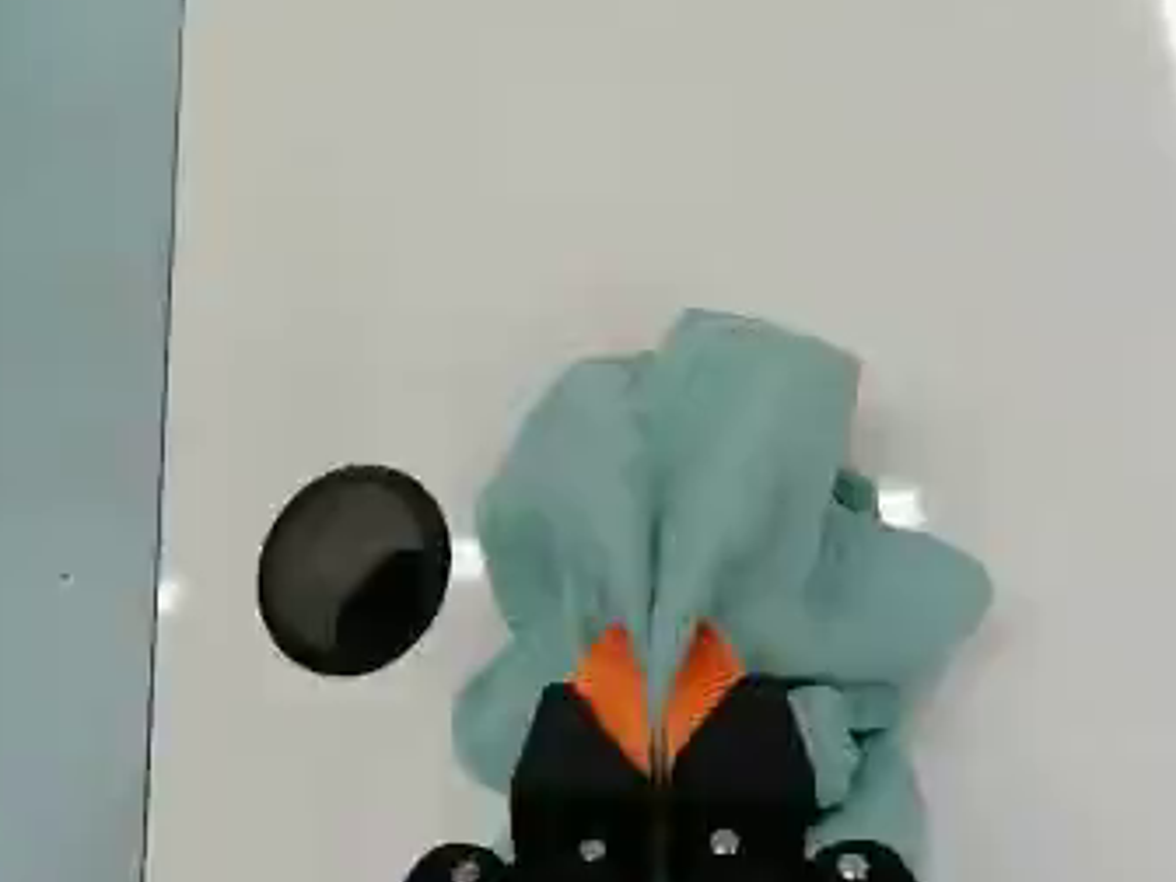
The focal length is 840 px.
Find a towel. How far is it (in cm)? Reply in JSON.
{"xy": [677, 491], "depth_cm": 19.2}
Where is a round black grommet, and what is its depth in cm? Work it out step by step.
Pixel: (351, 589)
Edges: (355, 467), (355, 673)
Apparent size = 673 - 467 = 206 px
Actual size ≈ 8.1 cm
Depth = focal length * actual size / apparent size = 840 * 8.1 / 206 = 33.0 cm
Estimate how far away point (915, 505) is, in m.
0.290
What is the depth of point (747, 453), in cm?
19.9
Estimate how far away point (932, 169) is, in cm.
32.5
